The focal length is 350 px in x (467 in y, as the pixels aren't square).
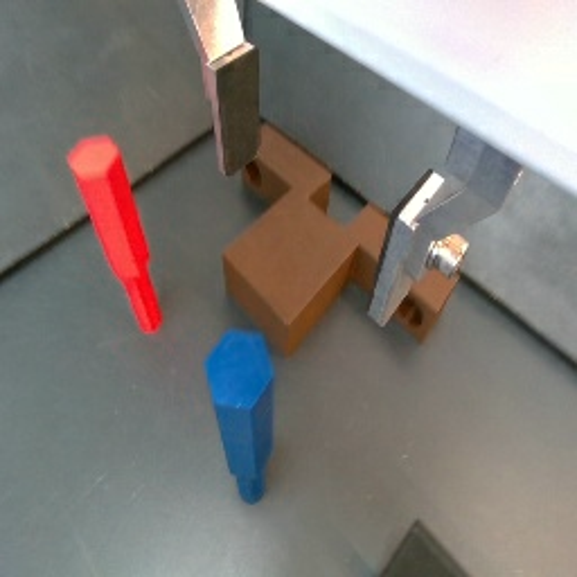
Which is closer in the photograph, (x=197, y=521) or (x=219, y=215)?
(x=197, y=521)

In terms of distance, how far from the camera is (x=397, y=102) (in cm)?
28.1

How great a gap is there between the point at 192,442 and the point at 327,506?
80mm

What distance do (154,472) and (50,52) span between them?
23.9cm

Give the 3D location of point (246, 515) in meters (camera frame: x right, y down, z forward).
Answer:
(-0.018, 0.089, 0.185)

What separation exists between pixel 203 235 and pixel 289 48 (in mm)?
162

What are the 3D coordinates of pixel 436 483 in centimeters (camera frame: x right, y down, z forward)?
(8.6, 8.1, 19.6)

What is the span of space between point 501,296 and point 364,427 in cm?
12.6

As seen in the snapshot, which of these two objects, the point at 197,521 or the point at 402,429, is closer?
the point at 197,521

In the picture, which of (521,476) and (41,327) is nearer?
(521,476)

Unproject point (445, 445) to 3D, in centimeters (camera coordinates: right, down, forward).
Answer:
(9.6, 6.8, 20.6)

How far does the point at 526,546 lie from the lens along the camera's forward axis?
18.2cm

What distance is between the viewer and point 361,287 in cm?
25.7

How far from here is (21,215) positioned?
0.823 ft

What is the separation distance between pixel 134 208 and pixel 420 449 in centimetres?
18.8

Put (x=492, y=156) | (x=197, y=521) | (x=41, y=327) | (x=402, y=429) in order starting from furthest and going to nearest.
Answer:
(x=41, y=327)
(x=402, y=429)
(x=197, y=521)
(x=492, y=156)

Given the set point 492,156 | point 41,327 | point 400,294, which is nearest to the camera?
point 492,156

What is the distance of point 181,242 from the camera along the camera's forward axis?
27.3 cm

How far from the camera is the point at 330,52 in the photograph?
30.8 cm

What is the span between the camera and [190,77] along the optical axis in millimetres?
321

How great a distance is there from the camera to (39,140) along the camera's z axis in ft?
0.840

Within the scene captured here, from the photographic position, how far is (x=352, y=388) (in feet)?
0.725

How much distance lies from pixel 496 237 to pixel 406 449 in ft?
0.438
